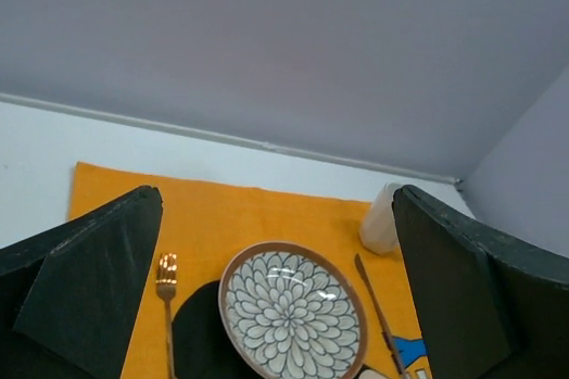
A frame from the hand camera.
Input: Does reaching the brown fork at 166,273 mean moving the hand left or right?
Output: left
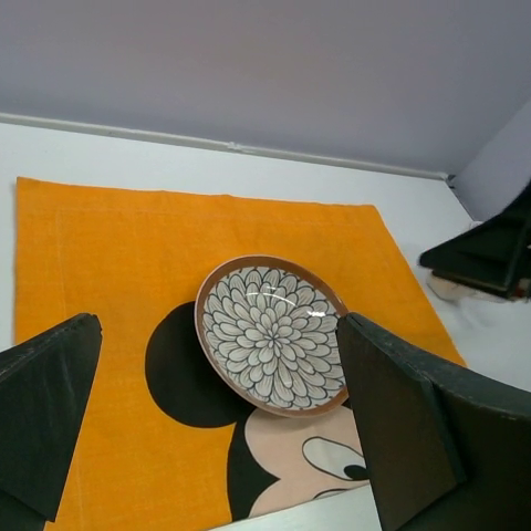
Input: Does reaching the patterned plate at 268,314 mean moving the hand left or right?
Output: right
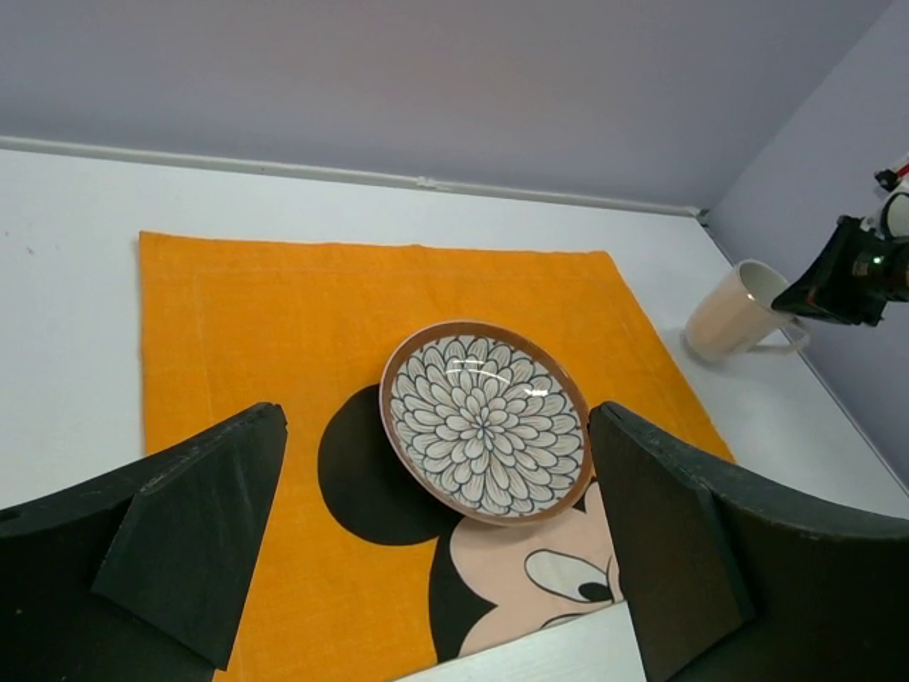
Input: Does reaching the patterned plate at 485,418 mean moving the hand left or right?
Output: right
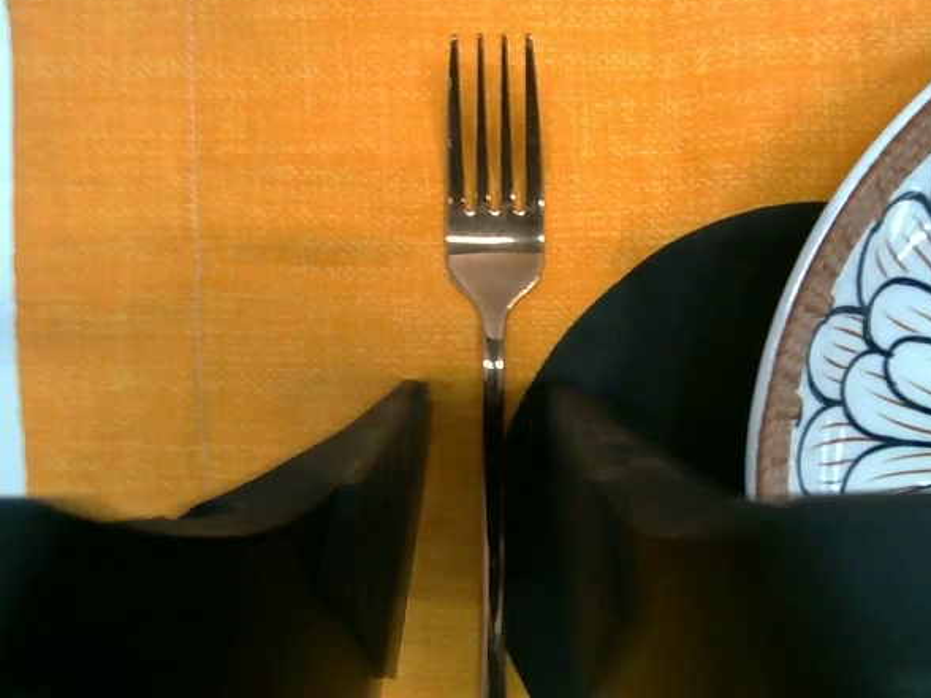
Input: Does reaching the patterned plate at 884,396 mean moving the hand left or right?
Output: right
